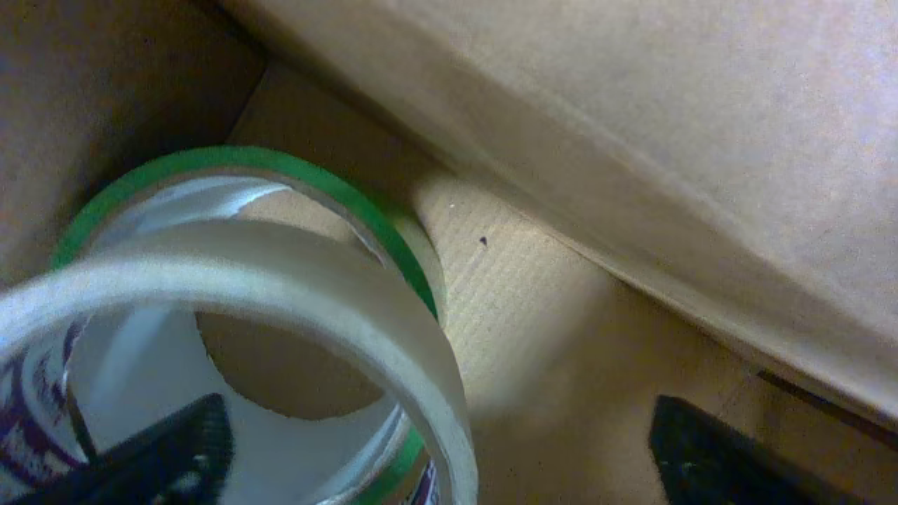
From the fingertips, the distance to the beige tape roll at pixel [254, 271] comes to 5 centimeters.
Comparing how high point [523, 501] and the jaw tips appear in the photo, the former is lower.
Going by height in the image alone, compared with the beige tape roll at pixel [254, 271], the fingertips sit lower.
